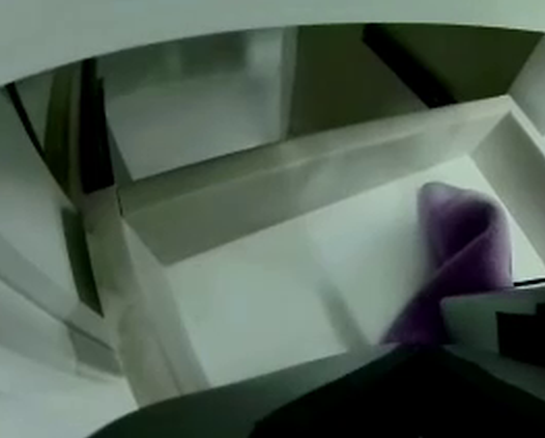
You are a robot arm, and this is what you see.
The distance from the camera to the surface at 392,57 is 28 cm.
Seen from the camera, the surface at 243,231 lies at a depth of 17 cm.
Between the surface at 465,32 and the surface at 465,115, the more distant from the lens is the surface at 465,32.
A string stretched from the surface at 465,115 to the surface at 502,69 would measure 8 cm.
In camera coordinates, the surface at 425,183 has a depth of 19 cm.
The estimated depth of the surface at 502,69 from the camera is 18 cm.
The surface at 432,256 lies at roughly 18 cm from the camera.
